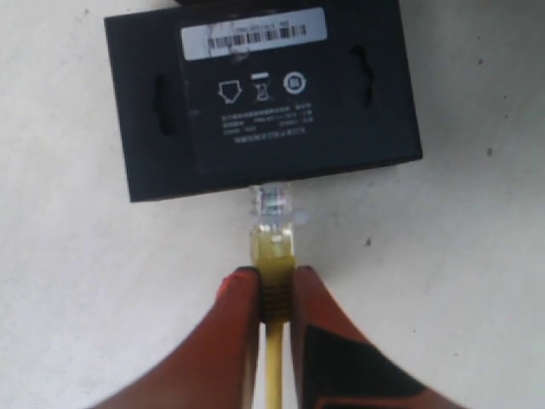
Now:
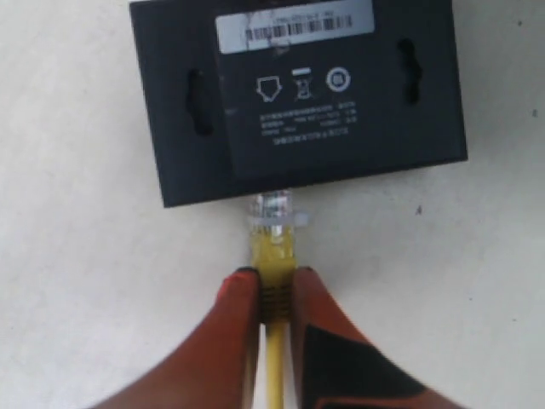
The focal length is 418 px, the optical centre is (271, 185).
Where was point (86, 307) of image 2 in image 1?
[44, 319]
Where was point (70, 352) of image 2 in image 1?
[28, 360]
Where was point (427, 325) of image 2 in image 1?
hidden
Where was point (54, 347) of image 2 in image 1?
[14, 354]
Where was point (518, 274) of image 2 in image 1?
[462, 310]
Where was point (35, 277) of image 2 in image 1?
out of view
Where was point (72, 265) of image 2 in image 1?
[33, 279]
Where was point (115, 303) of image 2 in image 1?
[71, 317]
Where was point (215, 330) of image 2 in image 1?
on the gripper
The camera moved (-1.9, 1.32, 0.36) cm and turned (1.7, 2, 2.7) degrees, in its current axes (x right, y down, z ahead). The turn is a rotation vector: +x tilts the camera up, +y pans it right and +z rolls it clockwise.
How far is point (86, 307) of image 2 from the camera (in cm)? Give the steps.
Match in image 1: (44, 319)
Lens distortion: small
Without the rotation = (44, 319) rotated by (-1.7, -2, -2.7) degrees = (29, 347)
Parallax in x = 29 − 86 = -57 px
Pixels from centre = 29 − 271 = -242 px
Depth = (focal length × move right − pixels from centre × move ahead) ÷ parallax = (418 × (-1.9) − (-242) × 0.36) ÷ (-57) = (-794.2 − (-87.12)) ÷ (-57) = -707.08 ÷ (-57) = 12.4 cm
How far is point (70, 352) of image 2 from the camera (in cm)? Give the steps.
Match in image 1: (28, 360)
Lens distortion: small
Without the rotation = (28, 360) rotated by (-1.7, -2, -2.7) degrees = (14, 391)
Parallax in x = 14 − 70 = -56 px
Pixels from centre = 14 − 271 = -257 px
Depth = (focal length × move right − pixels from centre × move ahead) ÷ parallax = (418 × (-1.9) − (-257) × 0.36) ÷ (-56) = (-794.2 − (-92.52)) ÷ (-56) = -701.68 ÷ (-56) = 12.5 cm
